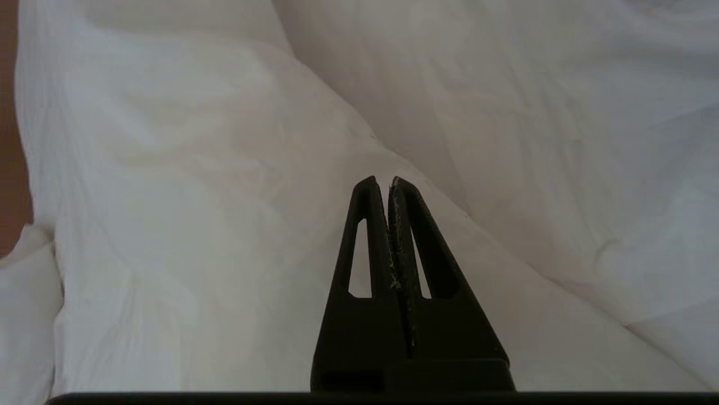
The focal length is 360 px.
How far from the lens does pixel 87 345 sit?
1.544 feet

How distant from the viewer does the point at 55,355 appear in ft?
1.645

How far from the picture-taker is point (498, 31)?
186 mm

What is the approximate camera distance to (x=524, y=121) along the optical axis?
0.206 metres

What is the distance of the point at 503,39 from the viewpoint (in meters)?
0.187

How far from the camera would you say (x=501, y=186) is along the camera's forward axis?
22.0 cm

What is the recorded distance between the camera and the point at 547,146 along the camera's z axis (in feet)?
0.662
